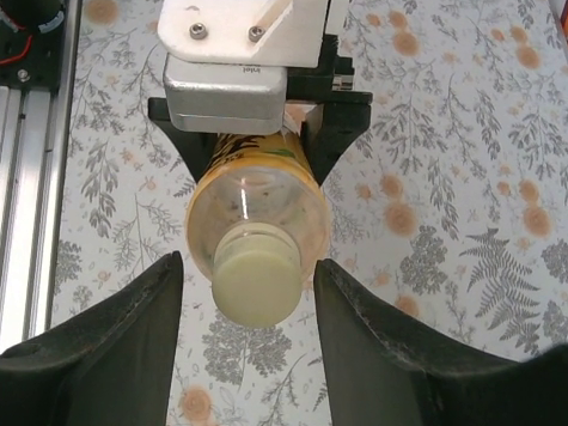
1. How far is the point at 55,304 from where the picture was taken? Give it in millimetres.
434 millimetres
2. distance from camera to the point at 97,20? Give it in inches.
21 inches
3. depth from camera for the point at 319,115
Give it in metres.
0.22 metres
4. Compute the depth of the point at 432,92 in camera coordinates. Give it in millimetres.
648 millimetres
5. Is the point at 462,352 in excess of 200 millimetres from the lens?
no
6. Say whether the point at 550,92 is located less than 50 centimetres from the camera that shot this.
no
